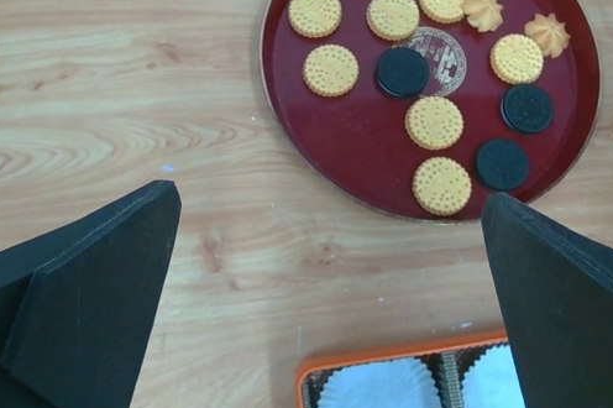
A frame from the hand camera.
<question>Quick one, camera's view: which side of the black cookie near 501,162 is closer to the gripper, right or left?
1. right
2. left</question>
<answer>2.</answer>
<question>In a left-right flipped copy of this image, is the gripper to the left or right of the golden cookie near 439,178?
1. left
2. right</question>
<answer>2.</answer>
<question>Is the strip of image to the left of the golden cookie near 439,178 wider than the strip to its right?
1. yes
2. no</question>
<answer>1.</answer>
